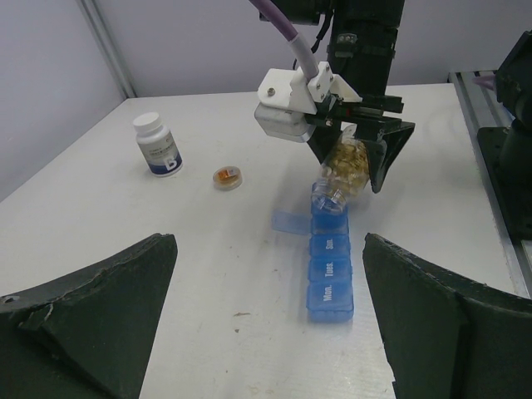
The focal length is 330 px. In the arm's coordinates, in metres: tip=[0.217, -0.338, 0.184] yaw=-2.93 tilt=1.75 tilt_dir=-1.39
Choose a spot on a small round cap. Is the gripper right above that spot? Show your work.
Small round cap: pixel (227, 176)
Where the gripper would land: (305, 385)
Gap right in the picture ≈ -0.085 m
Gap up in the picture ≈ 0.265 m
Picture right, in the arm's axes = (cos(yaw), sin(yaw)) = (cos(-2.93), sin(-2.93)) = (-0.978, -0.210)
Picture up, in the arm's axes = (-sin(yaw), cos(yaw)) = (0.210, -0.978)
Move = gap right × picture right + gap up × picture up = -0.085 × (-0.978, -0.210) + 0.265 × (0.210, -0.978) = (0.139, -0.241) m
New position = tip + move = (0.217, -0.338) + (0.139, -0.241) = (0.356, -0.579) m
Length of the move = √(0.139² + (-0.241)²) = 0.278 m
Lined up (within 0.02 m)? 0.278 ≥ 0.02, so no
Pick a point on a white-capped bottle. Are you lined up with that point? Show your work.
White-capped bottle: pixel (158, 144)
Where the gripper would land: (305, 385)
Gap right in the picture ≈ -0.179 m
Gap up in the picture ≈ 0.304 m
Picture right, in the arm's axes = (cos(yaw), sin(yaw)) = (cos(-2.93), sin(-2.93)) = (-0.978, -0.210)
Picture up, in the arm's axes = (-sin(yaw), cos(yaw)) = (0.210, -0.978)
Move = gap right × picture right + gap up × picture up = -0.179 × (-0.978, -0.210) + 0.304 × (0.210, -0.978) = (0.239, -0.260) m
New position = tip + move = (0.217, -0.338) + (0.239, -0.260) = (0.456, -0.598) m
Length of the move = √(0.239² + (-0.260)²) = 0.353 m
Lined up (within 0.02 m)? 0.353 ≥ 0.02, so no
